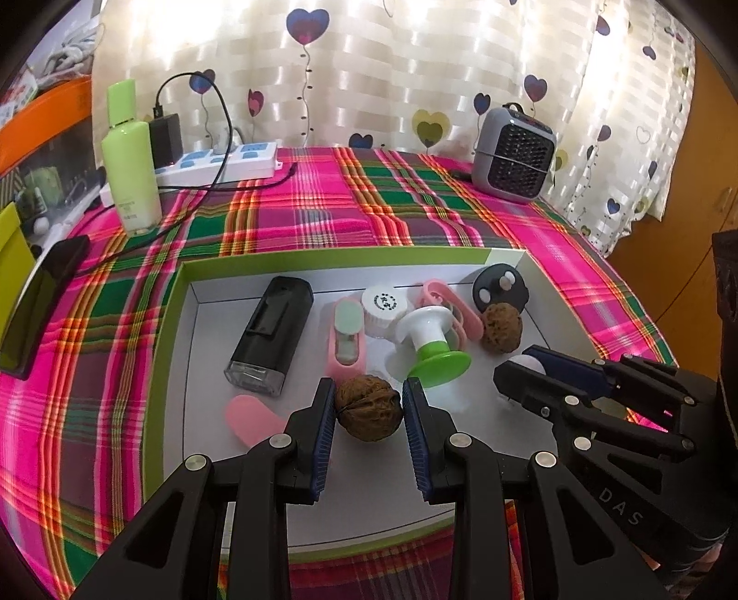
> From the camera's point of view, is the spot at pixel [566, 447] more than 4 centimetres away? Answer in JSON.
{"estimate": true}
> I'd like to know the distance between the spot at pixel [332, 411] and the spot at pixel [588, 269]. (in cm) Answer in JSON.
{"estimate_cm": 35.0}
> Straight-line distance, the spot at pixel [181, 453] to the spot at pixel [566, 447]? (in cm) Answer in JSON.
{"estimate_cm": 16.1}
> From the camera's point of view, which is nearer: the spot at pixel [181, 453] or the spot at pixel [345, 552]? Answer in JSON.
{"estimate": "spot at pixel [345, 552]"}
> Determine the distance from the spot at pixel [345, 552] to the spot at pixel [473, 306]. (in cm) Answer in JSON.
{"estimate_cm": 16.8}
